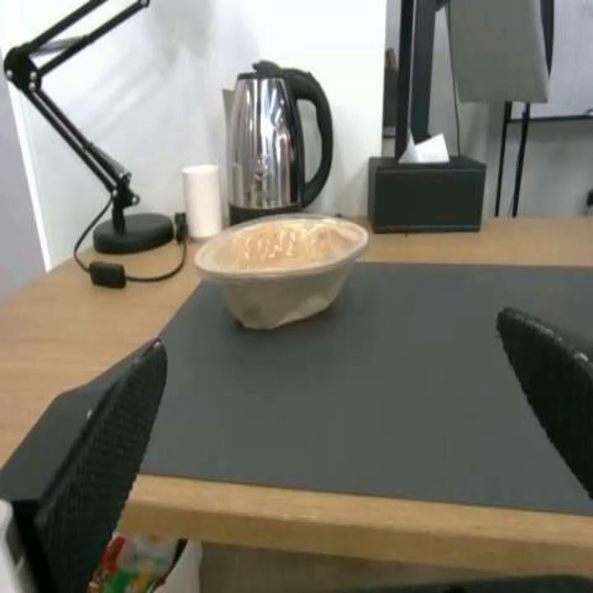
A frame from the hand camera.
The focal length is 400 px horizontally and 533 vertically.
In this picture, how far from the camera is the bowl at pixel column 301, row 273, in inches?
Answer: 15 inches.
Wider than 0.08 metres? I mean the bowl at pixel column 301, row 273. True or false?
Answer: True.
